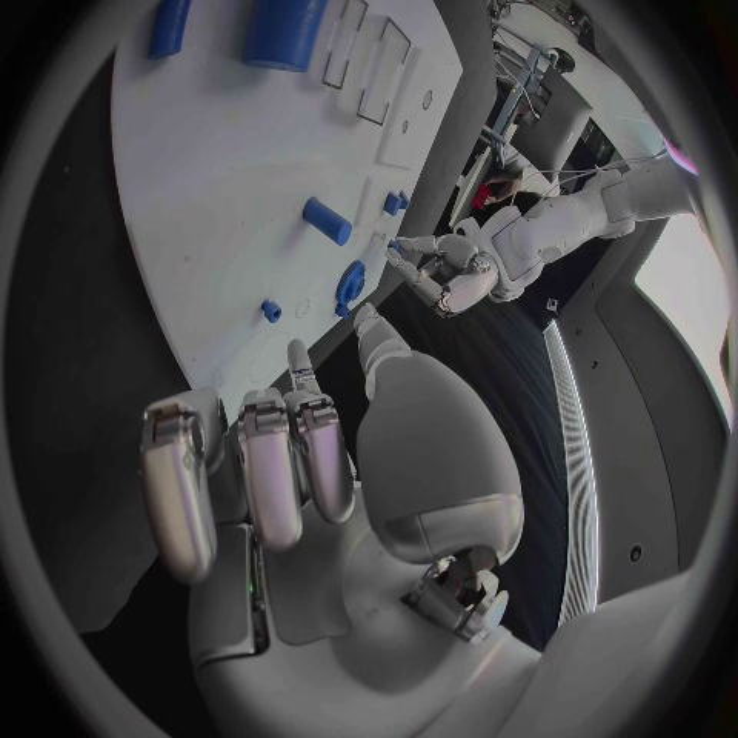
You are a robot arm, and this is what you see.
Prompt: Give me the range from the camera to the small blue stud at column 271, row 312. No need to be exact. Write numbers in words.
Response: Fifteen centimetres.

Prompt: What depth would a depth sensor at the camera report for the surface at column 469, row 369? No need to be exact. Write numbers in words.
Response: One hundred twenty centimetres.

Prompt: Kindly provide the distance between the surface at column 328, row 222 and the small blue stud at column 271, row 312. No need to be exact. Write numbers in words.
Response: Seven centimetres.

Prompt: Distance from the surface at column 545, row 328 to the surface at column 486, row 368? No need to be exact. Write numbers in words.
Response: One hundred eighty-three centimetres.

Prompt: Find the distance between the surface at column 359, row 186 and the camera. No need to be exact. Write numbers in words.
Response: Nineteen centimetres.

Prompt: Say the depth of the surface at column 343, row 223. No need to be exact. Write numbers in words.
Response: Thirteen centimetres.

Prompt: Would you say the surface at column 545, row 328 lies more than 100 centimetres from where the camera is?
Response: Yes.

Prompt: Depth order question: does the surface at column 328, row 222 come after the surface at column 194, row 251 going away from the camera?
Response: Yes.

